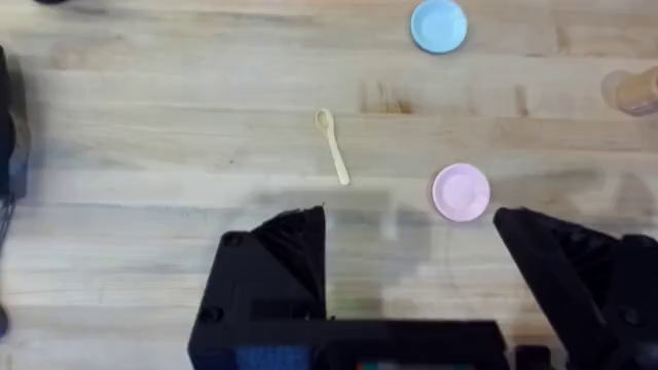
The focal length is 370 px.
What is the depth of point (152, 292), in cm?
50.0
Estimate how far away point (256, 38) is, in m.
0.524
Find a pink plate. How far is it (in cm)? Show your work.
Location: (460, 186)
Edge pixels: (461, 163), (461, 221)
Span in the image = 221 − 163 = 58 px
Actual span ≈ 7.9 cm
Depth = focal length × actual span ÷ span in the image = 370 × 7.9 ÷ 58 = 50.4 cm
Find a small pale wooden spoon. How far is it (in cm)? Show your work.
Location: (325, 123)
Edge pixels: (320, 109), (346, 184)
Span in the image = √((346 − 320)² + (184 − 109)²) = 79 px
Actual span ≈ 11.0 cm
Depth = focal length × actual span ÷ span in the image = 370 × 11.0 ÷ 79 = 51.5 cm
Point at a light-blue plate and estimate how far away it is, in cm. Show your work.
Location: (439, 22)
Edge pixels: (410, 26), (467, 26)
Span in the image = 467 − 410 = 57 px
Actual span ≈ 8.0 cm
Depth = focal length × actual span ÷ span in the image = 370 × 8.0 ÷ 57 = 51.9 cm
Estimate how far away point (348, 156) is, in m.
0.518
